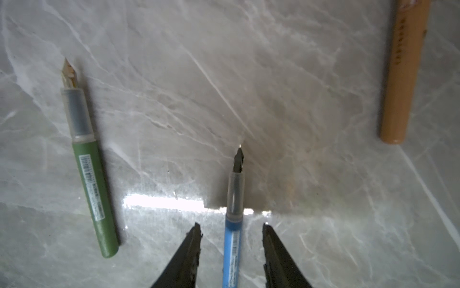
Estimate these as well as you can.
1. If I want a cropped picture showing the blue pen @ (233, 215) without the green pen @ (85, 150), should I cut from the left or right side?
left
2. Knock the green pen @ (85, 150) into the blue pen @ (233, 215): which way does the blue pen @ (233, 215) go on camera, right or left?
right
